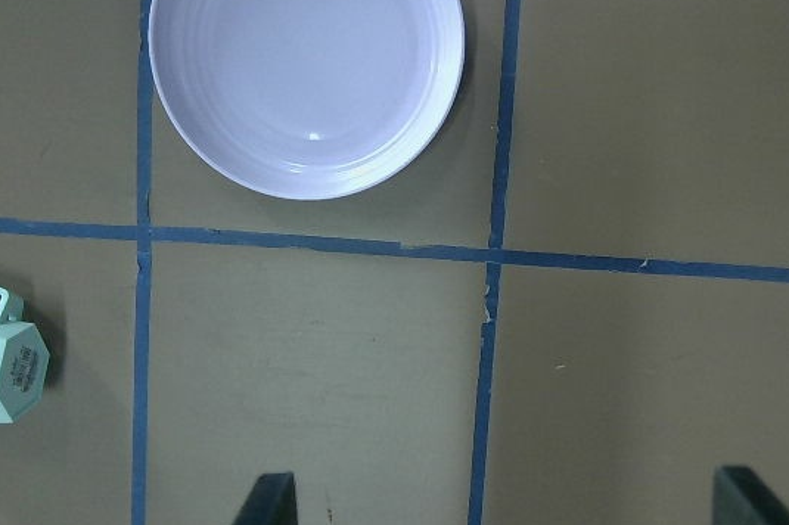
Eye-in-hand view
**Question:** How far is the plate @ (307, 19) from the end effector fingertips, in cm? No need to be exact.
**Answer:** 37 centimeters

